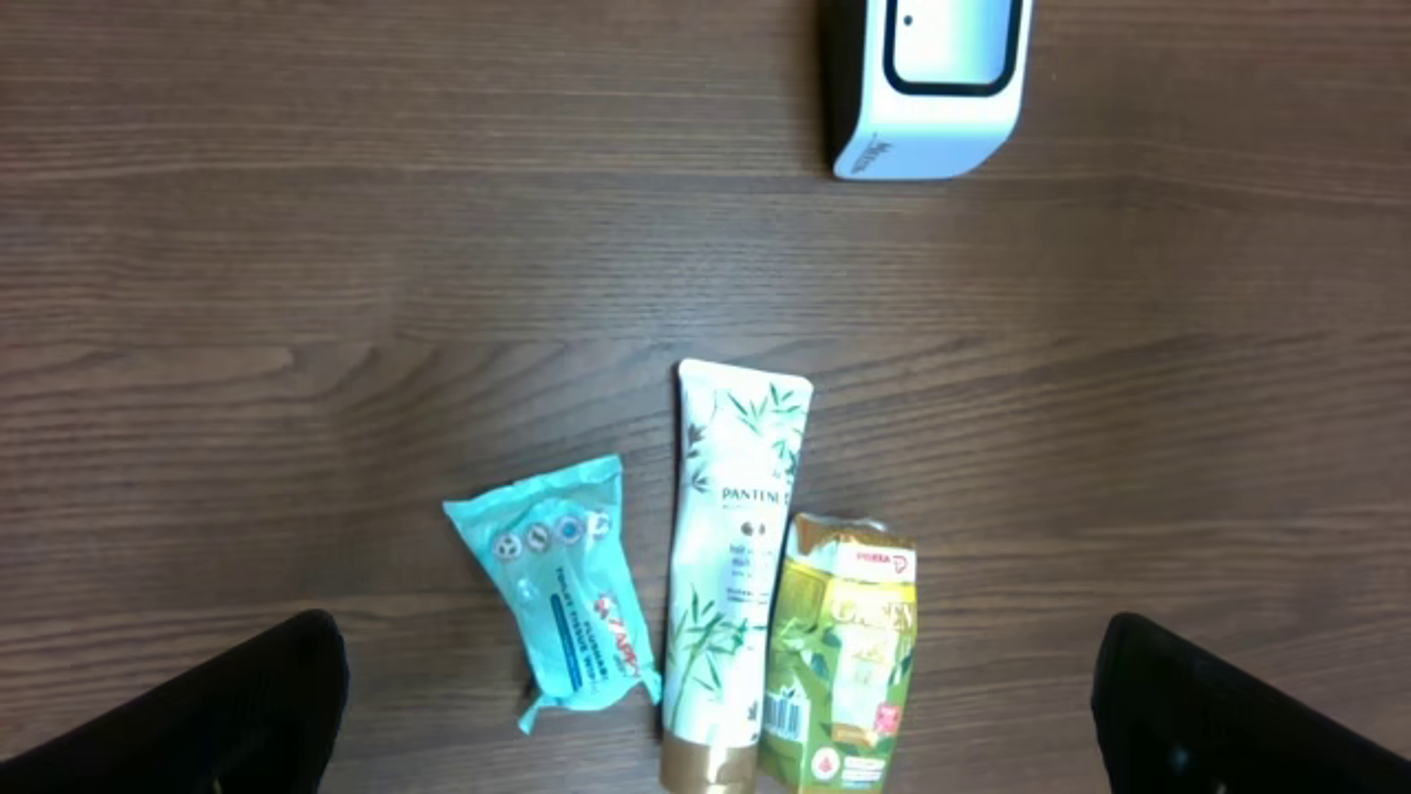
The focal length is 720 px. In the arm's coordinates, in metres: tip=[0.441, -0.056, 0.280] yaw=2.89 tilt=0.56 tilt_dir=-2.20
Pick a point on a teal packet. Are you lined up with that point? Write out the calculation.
Teal packet: pixel (541, 528)
Going straight down, the gripper lands at: (584, 497)
Offset right in the picture ≈ -0.020 m
Offset up in the picture ≈ -0.014 m
Picture right, in the arm's axes = (cos(yaw), sin(yaw)) = (cos(2.89), sin(2.89)) = (-0.969, 0.249)
Picture up, in the arm's axes = (-sin(yaw), cos(yaw)) = (-0.249, -0.969)
Move = offset right × picture right + offset up × picture up = -0.020 × (-0.969, 0.249) + (-0.014) × (-0.249, -0.969) = (0.023, 0.009) m
Target = tip + move = (0.441, -0.056) + (0.023, 0.009) = (0.464, -0.047) m
Distance to move = √(0.023² + 0.009²) = 0.025 m
Lined up (within 0.02 m)? 0.025 ≥ 0.02, so no
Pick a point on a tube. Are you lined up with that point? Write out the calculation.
Tube: pixel (741, 404)
Going straight down, the gripper lands at: (584, 497)
Offset right in the picture ≈ 0.080 m
Offset up in the picture ≈ 0.047 m
Picture right, in the arm's axes = (cos(yaw), sin(yaw)) = (cos(2.89), sin(2.89)) = (-0.969, 0.249)
Picture up, in the arm's axes = (-sin(yaw), cos(yaw)) = (-0.249, -0.969)
Move = offset right × picture right + offset up × picture up = 0.080 × (-0.969, 0.249) + 0.047 × (-0.249, -0.969) = (-0.089, -0.026) m
Target = tip + move = (0.441, -0.056) + (-0.089, -0.026) = (0.352, -0.082) m
Distance to move = √((-0.089)² + (-0.026)²) = 0.093 m
Lined up (within 0.02 m)? 0.093 ≥ 0.02, so no
